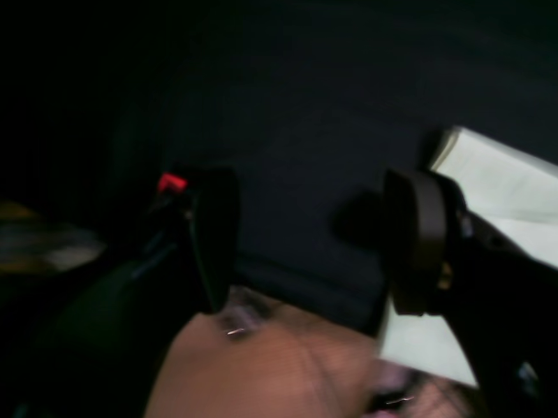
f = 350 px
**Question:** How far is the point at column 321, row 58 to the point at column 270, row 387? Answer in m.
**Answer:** about 0.265 meters

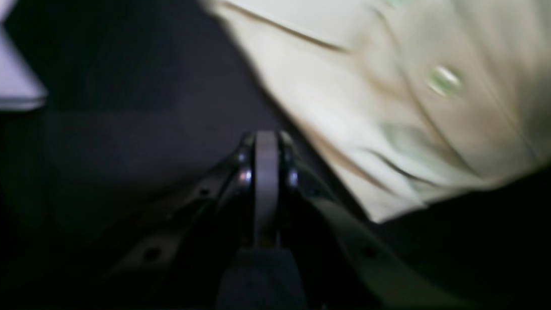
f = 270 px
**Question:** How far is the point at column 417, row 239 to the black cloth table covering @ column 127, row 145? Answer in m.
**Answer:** about 0.274 meters

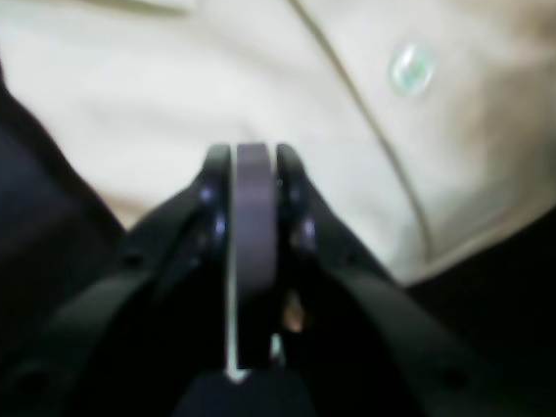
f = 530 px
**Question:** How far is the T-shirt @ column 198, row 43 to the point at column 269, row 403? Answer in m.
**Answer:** about 0.136 meters

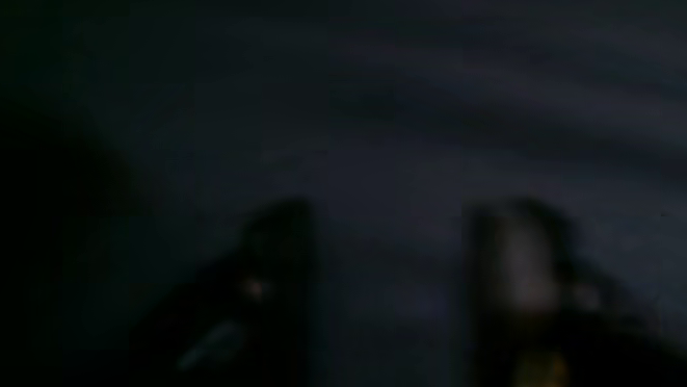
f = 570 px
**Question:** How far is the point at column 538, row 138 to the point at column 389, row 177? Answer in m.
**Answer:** about 0.056 meters

